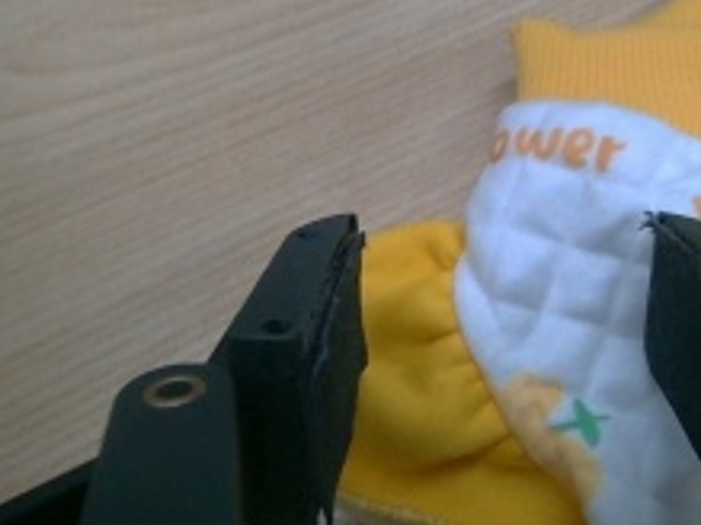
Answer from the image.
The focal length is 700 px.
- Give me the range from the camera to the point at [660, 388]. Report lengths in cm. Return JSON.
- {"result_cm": 8.6}
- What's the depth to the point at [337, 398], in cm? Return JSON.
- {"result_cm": 8.2}
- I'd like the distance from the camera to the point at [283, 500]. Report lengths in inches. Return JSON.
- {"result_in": 2.9}
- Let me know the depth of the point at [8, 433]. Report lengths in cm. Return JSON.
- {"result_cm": 12.9}
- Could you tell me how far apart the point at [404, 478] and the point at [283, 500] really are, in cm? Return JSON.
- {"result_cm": 2.8}
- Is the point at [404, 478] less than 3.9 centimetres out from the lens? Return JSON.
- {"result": false}
